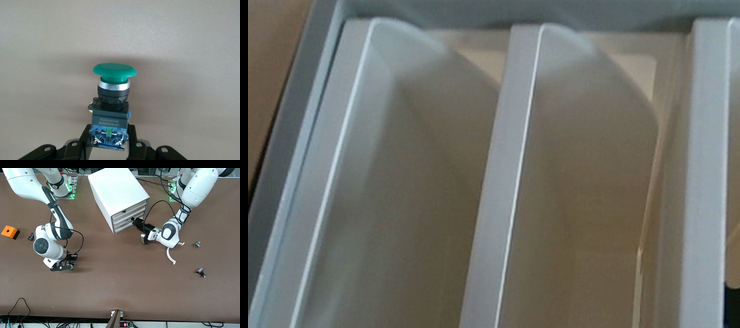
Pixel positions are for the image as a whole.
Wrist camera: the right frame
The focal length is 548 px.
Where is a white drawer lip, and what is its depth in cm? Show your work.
Location: (486, 291)
Edge pixels: (466, 283), (503, 288)
Size in pixels = √((503 − 466)² + (288 − 283)²) = 37 px
Physical size ≈ 1.2 cm
Distance = focal length × physical size ÷ size in pixels = 548 × 1.2 ÷ 37 = 17.8 cm
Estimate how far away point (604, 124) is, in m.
0.256
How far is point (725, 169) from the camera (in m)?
0.171
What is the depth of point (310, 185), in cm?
19.3
